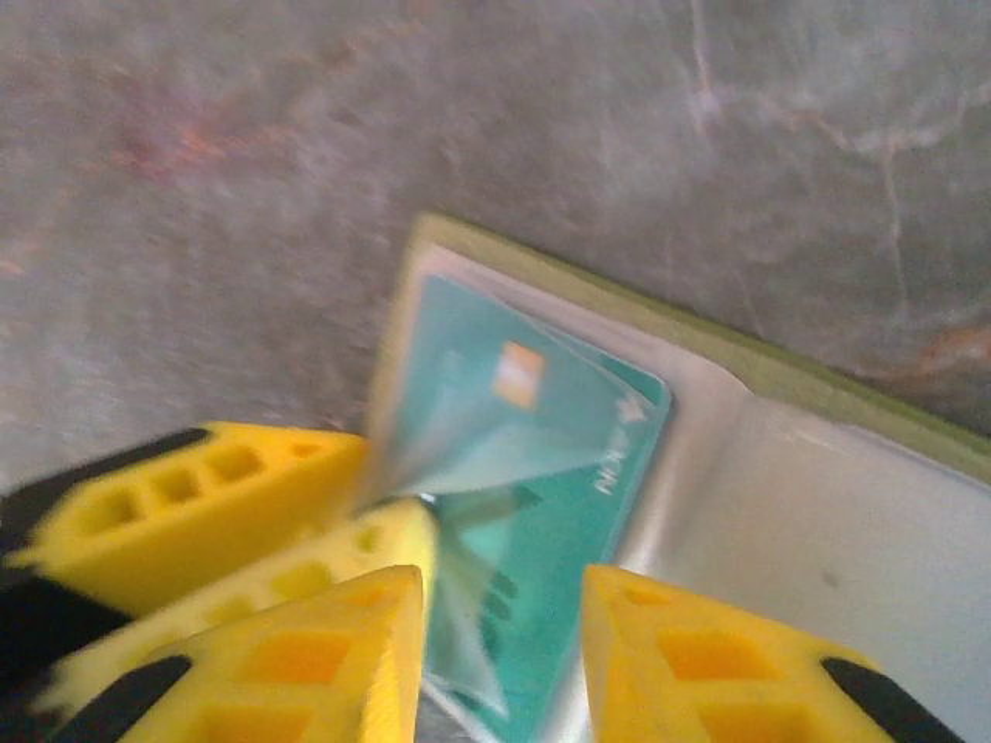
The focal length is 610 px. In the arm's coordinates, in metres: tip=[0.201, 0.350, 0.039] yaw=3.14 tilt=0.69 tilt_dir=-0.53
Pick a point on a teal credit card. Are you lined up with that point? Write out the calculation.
Teal credit card: pixel (528, 429)
Going straight down, the gripper lands at: (564, 552)
Offset right in the picture ≈ -0.008 m
Offset up in the picture ≈ 0.021 m
Picture right, in the arm's axes = (cos(yaw), sin(yaw)) = (cos(3.14), sin(3.14)) = (-1.000, 0.002)
Picture up, in the arm's axes = (-sin(yaw), cos(yaw)) = (-0.002, -1.000)
Move = offset right × picture right + offset up × picture up = -0.008 × (-1.000, 0.002) + 0.021 × (-0.002, -1.000) = (0.008, -0.021) m
Goal = tip + move = (0.201, 0.350) + (0.008, -0.021) = (0.209, 0.329) m
Distance to move = √(0.008² + (-0.021)²) = 0.022 m
Lined up (within 0.02 m)? 0.022 ≥ 0.02, so no
